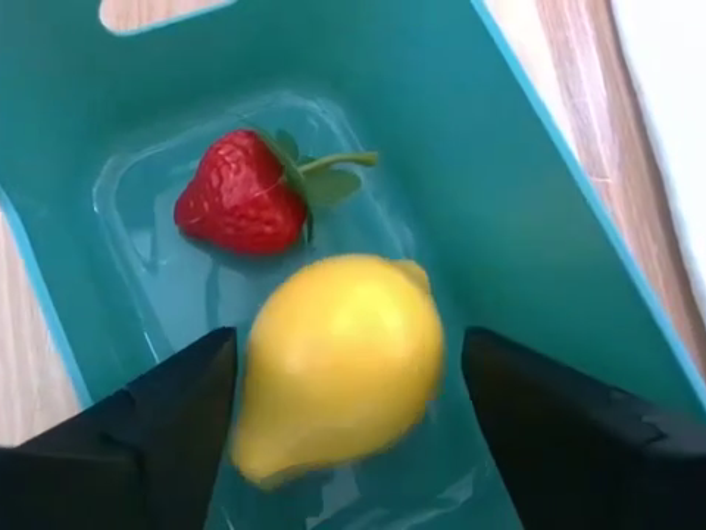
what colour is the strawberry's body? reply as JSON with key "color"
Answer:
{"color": "red"}
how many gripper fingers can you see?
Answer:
Two gripper fingers are visible.
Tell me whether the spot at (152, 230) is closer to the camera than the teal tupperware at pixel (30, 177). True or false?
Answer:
False
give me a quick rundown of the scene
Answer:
A teal bin sits on a wood-grain surface with a lemon and a strawberry inside. The dark gripper fingers are on either side of the lemon, and there's something white at the right edge.
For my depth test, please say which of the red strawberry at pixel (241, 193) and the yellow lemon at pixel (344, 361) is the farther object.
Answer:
The red strawberry
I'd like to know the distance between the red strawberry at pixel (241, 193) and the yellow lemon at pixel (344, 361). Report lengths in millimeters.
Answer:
About 48 mm
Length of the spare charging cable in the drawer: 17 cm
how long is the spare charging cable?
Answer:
The spare charging cable is 17 cm long.
